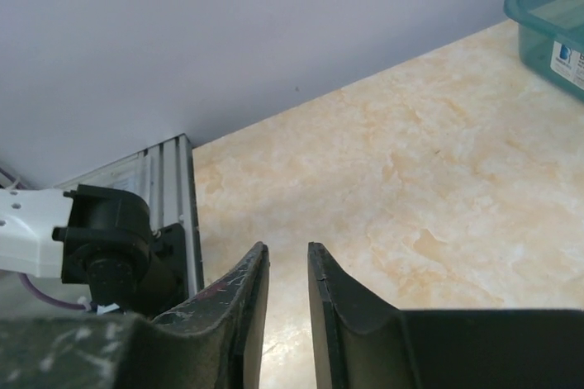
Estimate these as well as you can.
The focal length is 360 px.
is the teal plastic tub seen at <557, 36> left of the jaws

No.

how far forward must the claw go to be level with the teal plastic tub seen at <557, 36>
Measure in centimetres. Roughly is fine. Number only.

31

